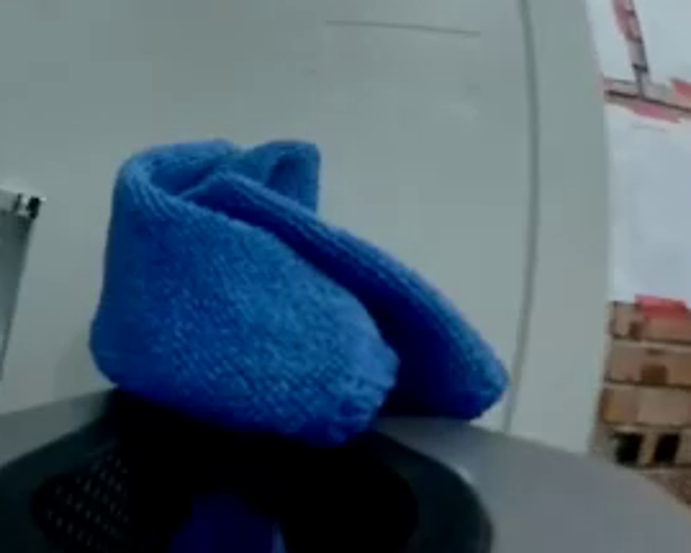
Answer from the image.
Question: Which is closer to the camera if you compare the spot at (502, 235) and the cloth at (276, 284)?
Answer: The cloth at (276, 284).

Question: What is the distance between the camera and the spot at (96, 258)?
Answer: Around 14.2 centimetres.

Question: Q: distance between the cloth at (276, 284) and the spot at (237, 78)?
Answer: Around 11.5 centimetres.

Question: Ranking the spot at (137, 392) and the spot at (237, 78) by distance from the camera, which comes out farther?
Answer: The spot at (237, 78).

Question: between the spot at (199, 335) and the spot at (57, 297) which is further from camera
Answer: The spot at (57, 297).

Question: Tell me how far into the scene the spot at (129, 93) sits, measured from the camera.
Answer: Around 14.7 centimetres.

